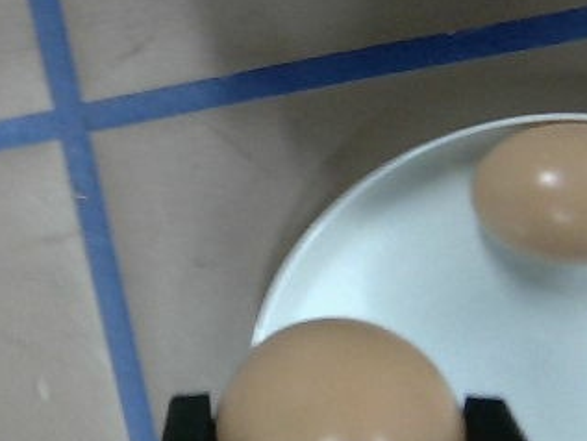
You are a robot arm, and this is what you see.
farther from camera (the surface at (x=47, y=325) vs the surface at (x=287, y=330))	the surface at (x=47, y=325)
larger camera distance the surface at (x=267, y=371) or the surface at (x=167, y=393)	the surface at (x=167, y=393)
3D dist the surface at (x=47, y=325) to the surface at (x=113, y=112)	0.08 m
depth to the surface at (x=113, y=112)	0.27 m
